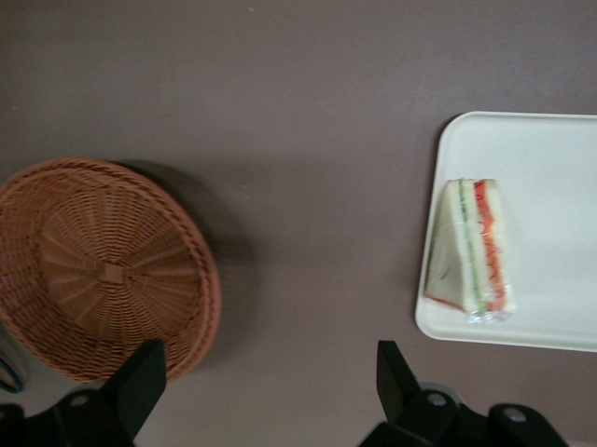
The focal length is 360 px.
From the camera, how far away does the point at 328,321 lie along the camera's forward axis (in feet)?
1.51

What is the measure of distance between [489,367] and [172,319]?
40.9cm

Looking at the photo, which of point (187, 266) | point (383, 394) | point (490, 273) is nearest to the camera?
point (383, 394)

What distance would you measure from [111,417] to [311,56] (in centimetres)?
36.6

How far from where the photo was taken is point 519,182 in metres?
0.39

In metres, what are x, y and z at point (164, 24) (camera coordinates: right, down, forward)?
(-0.144, -0.215, 0.379)

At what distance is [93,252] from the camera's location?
1.480ft

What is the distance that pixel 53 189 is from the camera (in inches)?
16.28

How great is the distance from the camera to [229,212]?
43.1 centimetres

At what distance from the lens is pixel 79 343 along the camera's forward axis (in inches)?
18.78

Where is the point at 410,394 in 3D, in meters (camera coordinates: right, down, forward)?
(0.034, 0.051, 0.111)

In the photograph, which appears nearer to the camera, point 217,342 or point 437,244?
point 437,244

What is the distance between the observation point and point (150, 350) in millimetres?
133

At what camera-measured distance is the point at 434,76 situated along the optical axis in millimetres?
367

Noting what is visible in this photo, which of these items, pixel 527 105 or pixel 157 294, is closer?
pixel 527 105

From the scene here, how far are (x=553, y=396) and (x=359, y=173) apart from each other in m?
0.38

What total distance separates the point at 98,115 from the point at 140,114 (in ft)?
0.17
